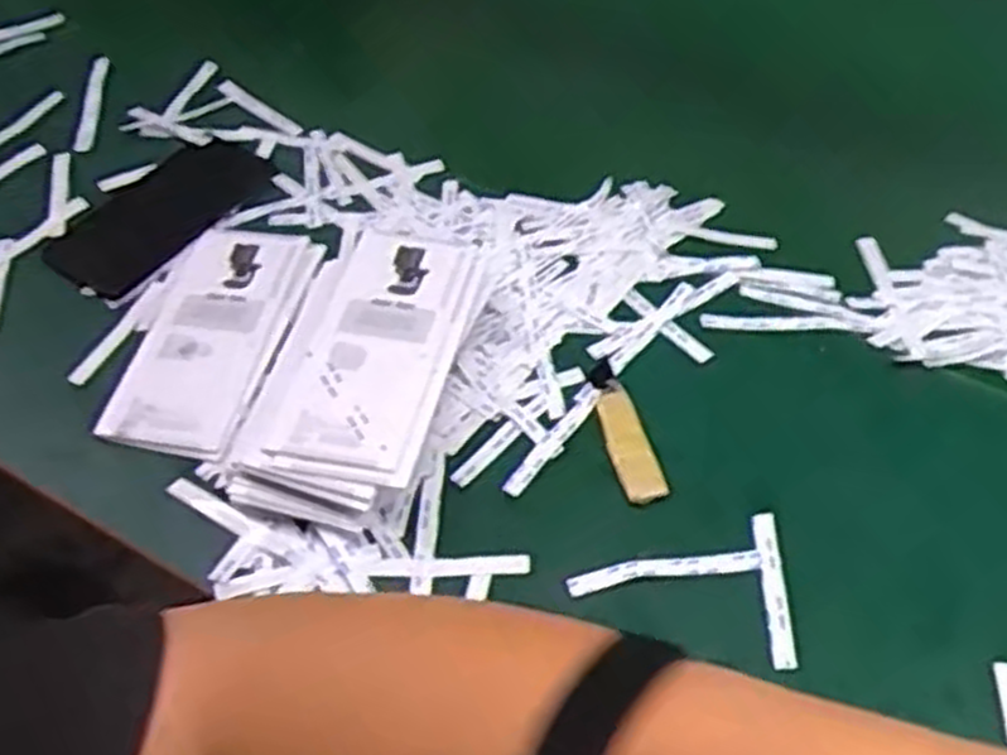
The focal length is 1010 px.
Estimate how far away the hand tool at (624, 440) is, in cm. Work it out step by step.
Opposite edges: (593, 367), (652, 502)
Actual span across the view ≈ 8.7 cm
Span in the image = √((652 - 593)² + (502 - 367)²) = 147 px
Distance = focal length · actual span / span in the image = 1010 · 8.7 / 147 = 59.8 cm
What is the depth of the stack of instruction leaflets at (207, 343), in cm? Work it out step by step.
Opposite edges: (266, 233), (155, 451)
Actual span across the view ≈ 15.2 cm
Span in the image = √((266 - 155)² + (451 - 233)²) = 245 px
Distance = focal length · actual span / span in the image = 1010 · 15.2 / 245 = 62.7 cm
